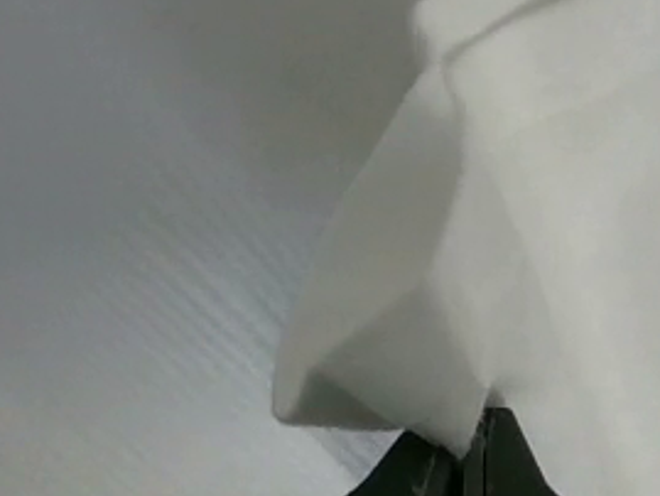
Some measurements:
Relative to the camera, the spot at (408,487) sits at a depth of 105 mm.
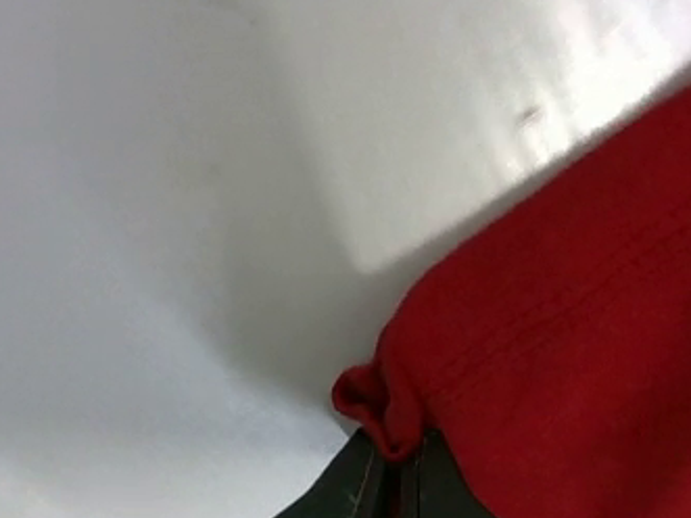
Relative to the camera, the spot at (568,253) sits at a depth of 130 mm.
